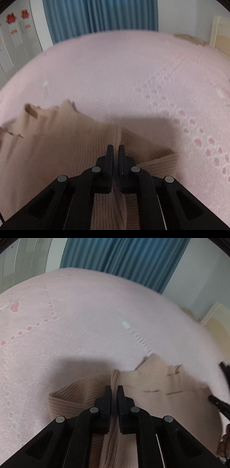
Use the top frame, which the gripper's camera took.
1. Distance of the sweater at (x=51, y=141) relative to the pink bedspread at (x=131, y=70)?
242 millimetres
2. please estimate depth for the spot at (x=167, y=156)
103 millimetres
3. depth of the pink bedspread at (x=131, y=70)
266 millimetres
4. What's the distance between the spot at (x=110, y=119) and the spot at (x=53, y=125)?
93 millimetres
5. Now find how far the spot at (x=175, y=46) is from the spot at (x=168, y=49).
131 millimetres
